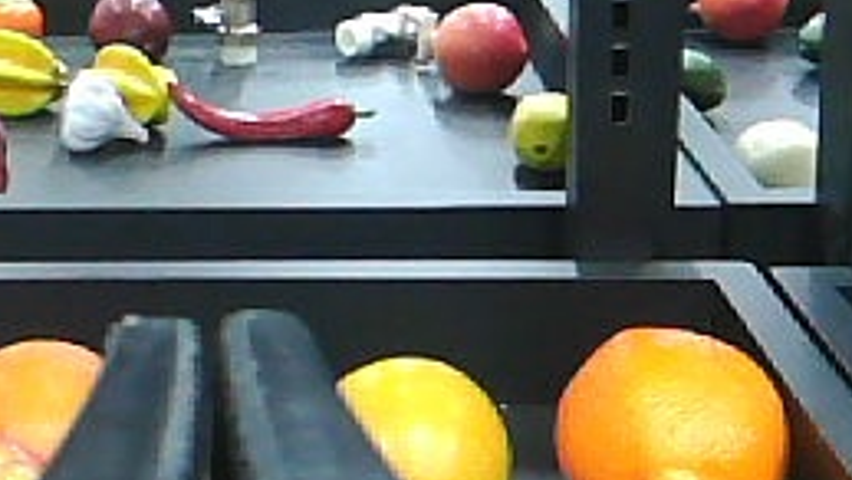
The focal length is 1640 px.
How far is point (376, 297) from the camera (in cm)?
80.9
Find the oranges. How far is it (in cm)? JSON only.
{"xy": [669, 442], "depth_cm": 64.6}
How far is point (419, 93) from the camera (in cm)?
133.7
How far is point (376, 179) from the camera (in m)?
1.15
